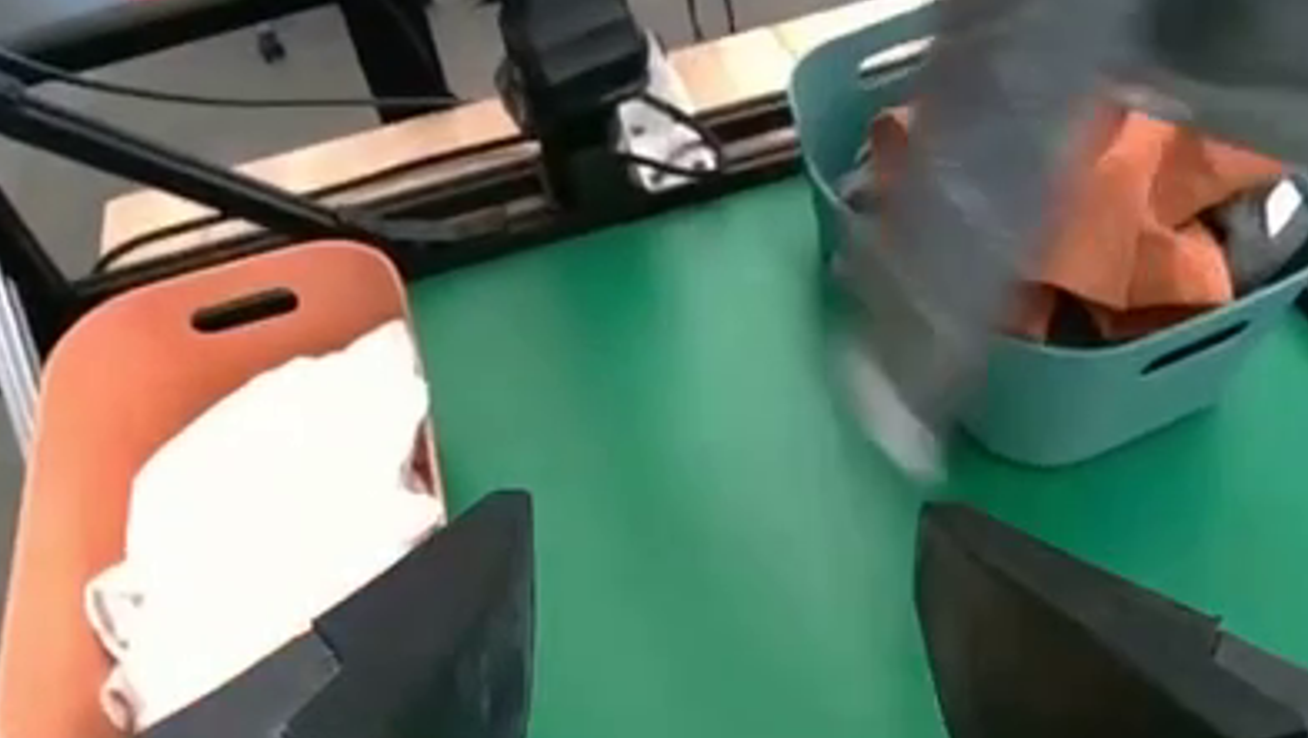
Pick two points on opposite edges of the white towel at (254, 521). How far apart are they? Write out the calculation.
Physical span: about 18.4 cm
Endpoints: (99, 629), (425, 403)
Span in pixels = sqrt((425 - 99)^2 + (629 - 403)^2) = 397 px
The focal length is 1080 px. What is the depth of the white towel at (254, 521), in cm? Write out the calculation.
Depth = focal length * physical span / span in pixels = 1080 * 18.4 / 397 = 50.1 cm
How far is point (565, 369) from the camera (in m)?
0.67
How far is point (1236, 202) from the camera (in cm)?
50.9
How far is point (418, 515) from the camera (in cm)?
51.0
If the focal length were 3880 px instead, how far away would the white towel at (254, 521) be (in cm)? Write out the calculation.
Depth = focal length * physical span / span in pixels = 3880 * 18.4 / 397 = 179.8 cm
